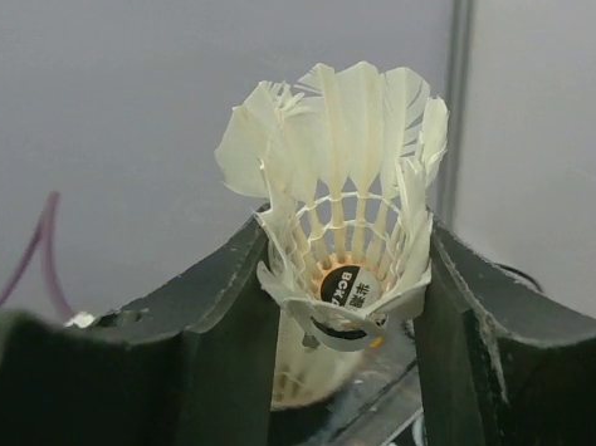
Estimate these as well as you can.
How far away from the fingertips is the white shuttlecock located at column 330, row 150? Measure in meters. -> 0.026 m
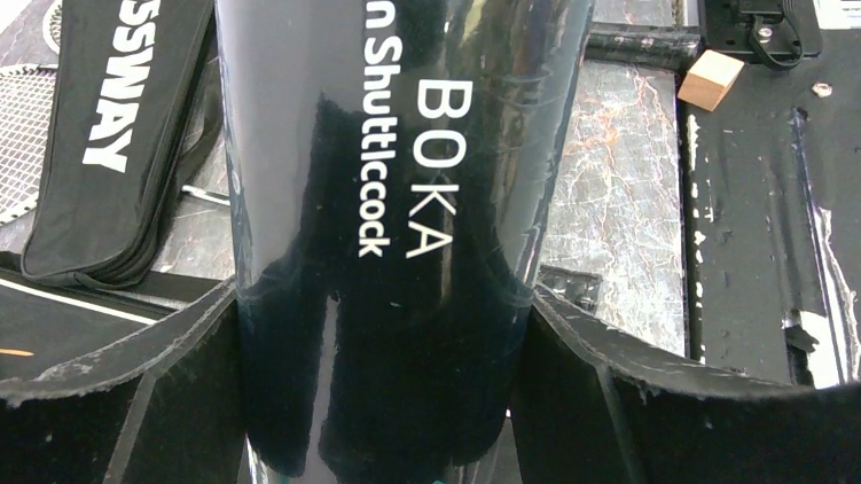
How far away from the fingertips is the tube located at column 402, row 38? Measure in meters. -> 0.092 m
